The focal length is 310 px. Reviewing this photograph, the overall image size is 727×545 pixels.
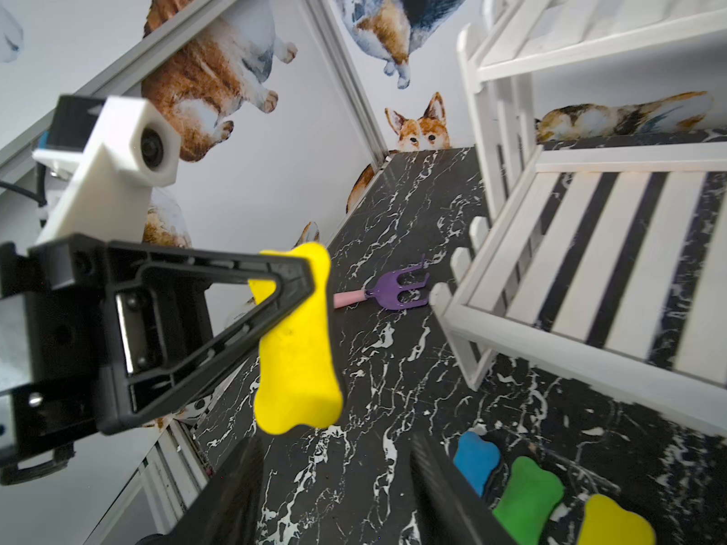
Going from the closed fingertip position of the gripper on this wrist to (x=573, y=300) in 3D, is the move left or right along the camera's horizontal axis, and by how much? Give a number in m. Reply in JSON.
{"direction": "right", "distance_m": 0.163}

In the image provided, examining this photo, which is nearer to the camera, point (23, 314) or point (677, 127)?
point (23, 314)

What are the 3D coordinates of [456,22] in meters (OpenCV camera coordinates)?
(0.153, -0.389, 0.529)

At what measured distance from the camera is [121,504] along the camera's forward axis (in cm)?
47.1

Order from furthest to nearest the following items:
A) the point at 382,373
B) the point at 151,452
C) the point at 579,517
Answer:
1. the point at 151,452
2. the point at 382,373
3. the point at 579,517

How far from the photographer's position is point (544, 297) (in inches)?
9.99

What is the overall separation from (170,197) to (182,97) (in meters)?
0.150

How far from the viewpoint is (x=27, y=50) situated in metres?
0.330

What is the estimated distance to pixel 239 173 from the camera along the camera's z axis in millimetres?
565

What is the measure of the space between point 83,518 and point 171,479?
0.538ft

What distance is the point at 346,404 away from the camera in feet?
1.366

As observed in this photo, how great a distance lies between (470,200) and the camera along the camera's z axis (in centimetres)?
55.5

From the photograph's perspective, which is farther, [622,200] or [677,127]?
[677,127]

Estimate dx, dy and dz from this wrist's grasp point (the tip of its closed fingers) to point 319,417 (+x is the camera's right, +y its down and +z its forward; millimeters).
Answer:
(-13, 11, 44)

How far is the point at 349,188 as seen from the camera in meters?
0.783

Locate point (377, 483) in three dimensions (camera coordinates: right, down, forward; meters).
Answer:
(0.014, 0.221, 0.343)

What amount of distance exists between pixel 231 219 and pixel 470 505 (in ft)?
1.945

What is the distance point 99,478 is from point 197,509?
24.74 inches

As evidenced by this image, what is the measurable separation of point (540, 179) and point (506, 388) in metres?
0.209

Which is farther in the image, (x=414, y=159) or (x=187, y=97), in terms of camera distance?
(x=414, y=159)

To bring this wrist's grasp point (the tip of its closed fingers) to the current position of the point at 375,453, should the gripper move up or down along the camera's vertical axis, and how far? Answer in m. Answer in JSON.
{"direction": "down", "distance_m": 0.148}

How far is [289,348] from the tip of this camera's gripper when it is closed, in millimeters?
51

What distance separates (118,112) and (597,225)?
0.346m

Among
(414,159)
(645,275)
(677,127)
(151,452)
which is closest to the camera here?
(645,275)

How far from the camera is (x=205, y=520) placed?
0.059 m

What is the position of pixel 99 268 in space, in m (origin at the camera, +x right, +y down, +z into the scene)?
(-0.110, -0.002, 0.118)

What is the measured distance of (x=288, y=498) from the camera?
0.372 m
